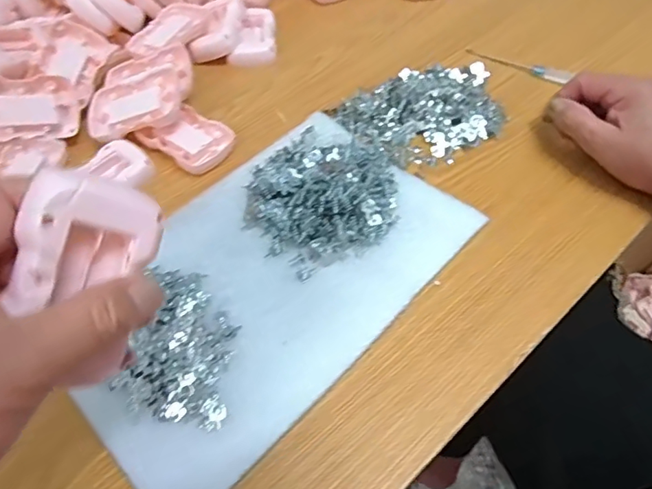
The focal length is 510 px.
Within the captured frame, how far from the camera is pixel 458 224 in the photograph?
1.329 ft

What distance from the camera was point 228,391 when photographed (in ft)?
1.067

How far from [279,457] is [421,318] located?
0.444ft

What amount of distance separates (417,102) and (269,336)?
266mm

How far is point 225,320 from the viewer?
0.354 metres

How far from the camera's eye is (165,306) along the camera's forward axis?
1.161ft

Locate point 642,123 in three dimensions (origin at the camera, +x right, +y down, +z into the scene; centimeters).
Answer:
(24.2, -9.3, 40.3)

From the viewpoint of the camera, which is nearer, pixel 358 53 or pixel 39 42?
pixel 39 42

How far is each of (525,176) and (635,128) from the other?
0.285 feet

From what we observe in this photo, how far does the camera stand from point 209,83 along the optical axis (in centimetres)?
52.3

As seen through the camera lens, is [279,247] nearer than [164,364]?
No

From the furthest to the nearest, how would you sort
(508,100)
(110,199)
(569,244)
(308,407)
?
(508,100) > (569,244) > (308,407) > (110,199)

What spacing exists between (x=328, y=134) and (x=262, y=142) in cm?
6.3

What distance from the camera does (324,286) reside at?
0.371 metres

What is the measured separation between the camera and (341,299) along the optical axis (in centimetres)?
36.7

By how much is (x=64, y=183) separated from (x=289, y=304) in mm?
203

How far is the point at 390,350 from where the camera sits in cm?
34.8

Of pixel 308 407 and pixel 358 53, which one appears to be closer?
pixel 308 407

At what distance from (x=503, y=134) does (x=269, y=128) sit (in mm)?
218

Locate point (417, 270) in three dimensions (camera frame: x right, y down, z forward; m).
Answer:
(0.067, 0.019, 0.381)

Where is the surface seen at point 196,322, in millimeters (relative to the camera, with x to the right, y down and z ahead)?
(-90, 54, 352)

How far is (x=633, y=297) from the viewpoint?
117.4 centimetres

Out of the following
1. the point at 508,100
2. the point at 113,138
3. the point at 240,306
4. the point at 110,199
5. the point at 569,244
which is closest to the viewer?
the point at 110,199
